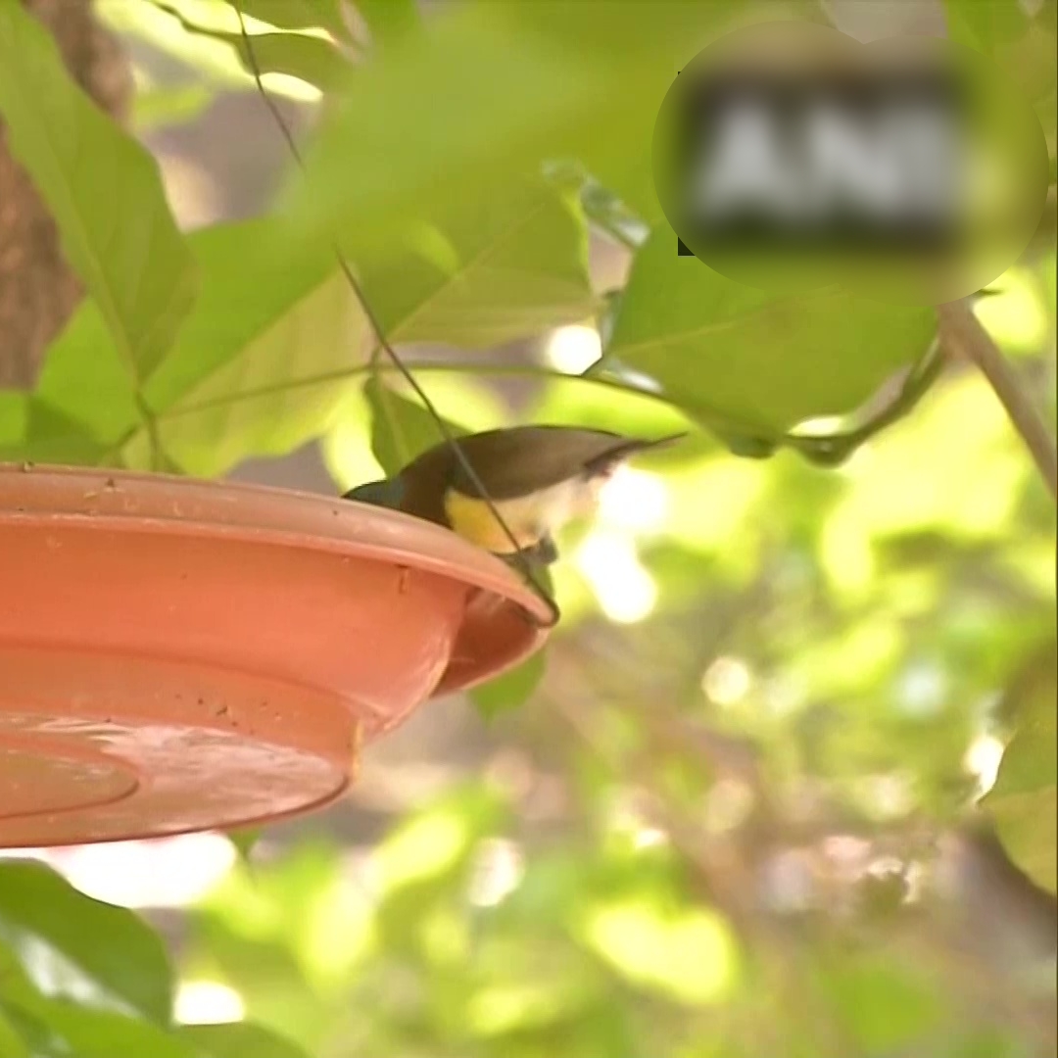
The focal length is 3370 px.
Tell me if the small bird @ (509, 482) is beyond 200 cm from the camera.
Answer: nope
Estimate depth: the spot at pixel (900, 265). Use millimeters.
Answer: roughly 541 mm
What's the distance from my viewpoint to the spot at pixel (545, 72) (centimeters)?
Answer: roughly 47.3 cm
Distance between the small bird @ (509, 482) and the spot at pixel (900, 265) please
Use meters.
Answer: roughly 0.413 m
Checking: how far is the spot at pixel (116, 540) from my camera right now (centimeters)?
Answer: roughly 78.0 cm
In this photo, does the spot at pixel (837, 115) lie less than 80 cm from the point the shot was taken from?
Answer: yep
